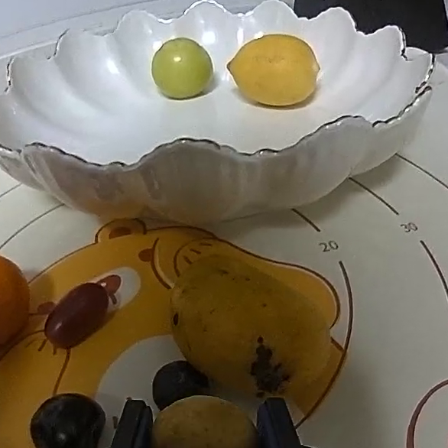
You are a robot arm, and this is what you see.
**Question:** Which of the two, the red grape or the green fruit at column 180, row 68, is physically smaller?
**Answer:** the red grape

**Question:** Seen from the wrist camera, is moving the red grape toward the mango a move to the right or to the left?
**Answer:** right

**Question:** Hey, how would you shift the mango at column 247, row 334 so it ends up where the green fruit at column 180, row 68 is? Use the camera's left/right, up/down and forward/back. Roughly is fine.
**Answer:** left: 3 cm, up: 18 cm and forward: 18 cm

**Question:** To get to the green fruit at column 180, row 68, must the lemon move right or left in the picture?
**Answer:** left

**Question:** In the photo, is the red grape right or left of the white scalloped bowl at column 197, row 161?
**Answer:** left

